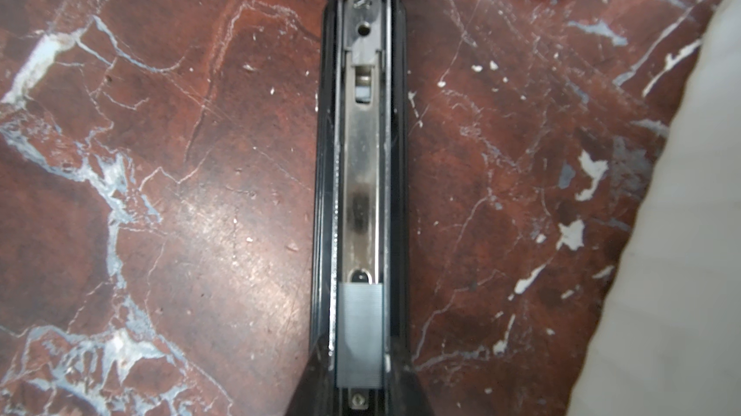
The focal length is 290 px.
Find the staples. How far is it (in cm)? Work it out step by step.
Pixel: (360, 334)
Edge pixels: (337, 335), (382, 335)
Size in the image = 382 - 337 = 45 px
Actual size ≈ 1.2 cm
Depth = focal length · actual size / size in the image = 290 · 1.2 / 45 = 7.7 cm
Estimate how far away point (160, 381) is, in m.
0.115
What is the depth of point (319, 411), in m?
0.061
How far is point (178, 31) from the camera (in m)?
0.121
